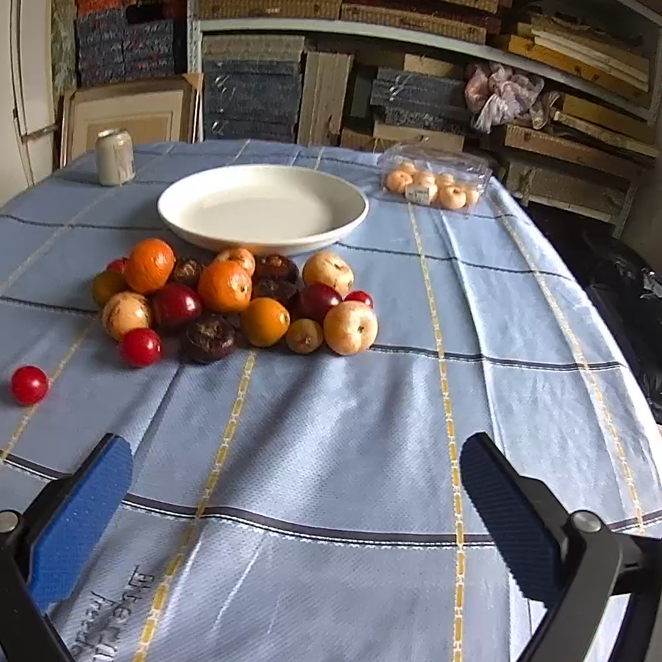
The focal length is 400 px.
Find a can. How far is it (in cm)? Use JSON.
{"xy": [114, 154], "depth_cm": 56.0}
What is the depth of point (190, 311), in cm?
31.6
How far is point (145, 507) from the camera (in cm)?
21.0
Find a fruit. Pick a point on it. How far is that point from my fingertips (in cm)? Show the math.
Where the fingertips would meet: pixel (298, 436), depth ≈ 12.9 cm
Fruit: pixel (350, 324), depth ≈ 30.3 cm
Forward = object depth - fingertip depth = 30.3 - 12.9 = 17.4 cm
Right of the fingertips ≈ 4.1 cm
Down from the fingertips ≈ -3.7 cm
Total distance = √(forward² + right² + down²) = √(17.4² + 4.1² + (-3.7)²) = 18.3 cm
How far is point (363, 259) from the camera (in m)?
0.437
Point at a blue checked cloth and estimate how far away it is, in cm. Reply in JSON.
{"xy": [270, 582], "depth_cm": 18.1}
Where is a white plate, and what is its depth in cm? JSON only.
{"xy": [255, 207], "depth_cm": 51.2}
